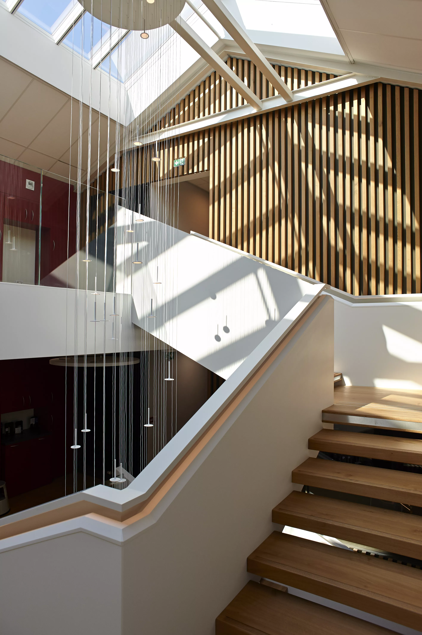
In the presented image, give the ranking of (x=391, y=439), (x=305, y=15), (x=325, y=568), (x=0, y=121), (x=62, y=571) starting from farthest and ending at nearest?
(x=0, y=121)
(x=305, y=15)
(x=391, y=439)
(x=325, y=568)
(x=62, y=571)

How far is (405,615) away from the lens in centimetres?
176

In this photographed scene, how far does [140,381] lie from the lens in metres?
7.01

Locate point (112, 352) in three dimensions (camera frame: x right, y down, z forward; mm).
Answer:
(-1469, 527, 6180)

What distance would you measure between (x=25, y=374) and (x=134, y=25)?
240 inches

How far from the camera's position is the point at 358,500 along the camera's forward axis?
3.87 m

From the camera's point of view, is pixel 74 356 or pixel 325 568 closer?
pixel 325 568

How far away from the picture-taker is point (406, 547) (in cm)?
206

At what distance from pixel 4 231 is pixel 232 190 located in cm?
360

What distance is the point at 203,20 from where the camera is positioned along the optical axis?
5703 millimetres

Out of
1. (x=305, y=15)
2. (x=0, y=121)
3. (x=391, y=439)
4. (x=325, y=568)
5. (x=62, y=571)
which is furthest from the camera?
(x=0, y=121)

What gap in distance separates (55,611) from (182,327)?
3.95 metres

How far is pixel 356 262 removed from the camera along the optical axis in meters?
5.54

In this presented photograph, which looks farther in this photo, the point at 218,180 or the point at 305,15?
the point at 218,180

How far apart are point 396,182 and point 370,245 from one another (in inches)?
33.3

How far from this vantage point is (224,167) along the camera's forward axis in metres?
7.04

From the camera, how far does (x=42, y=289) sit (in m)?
5.21

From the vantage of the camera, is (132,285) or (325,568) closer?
(325,568)

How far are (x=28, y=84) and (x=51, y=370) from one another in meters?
4.98

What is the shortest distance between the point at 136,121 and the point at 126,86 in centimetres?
283

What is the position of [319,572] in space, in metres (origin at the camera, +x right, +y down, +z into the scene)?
(0.53, 1.26, 2.03)

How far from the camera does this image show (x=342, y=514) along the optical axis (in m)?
2.38

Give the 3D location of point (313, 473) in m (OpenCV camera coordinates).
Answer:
(0.66, 1.01, 2.68)
